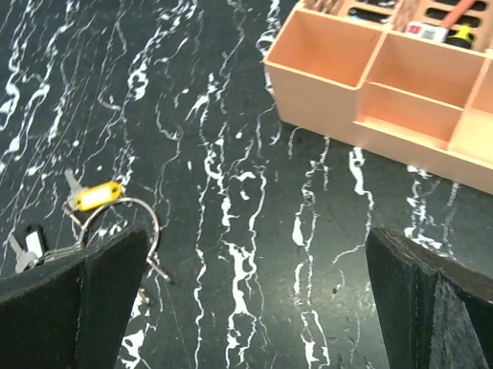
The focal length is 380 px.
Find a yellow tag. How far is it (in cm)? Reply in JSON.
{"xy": [101, 194], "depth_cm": 38.4}
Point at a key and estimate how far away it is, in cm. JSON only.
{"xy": [25, 258], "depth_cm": 37.2}
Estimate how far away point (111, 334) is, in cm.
11.4
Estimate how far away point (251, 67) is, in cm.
42.1
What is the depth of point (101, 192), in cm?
38.5
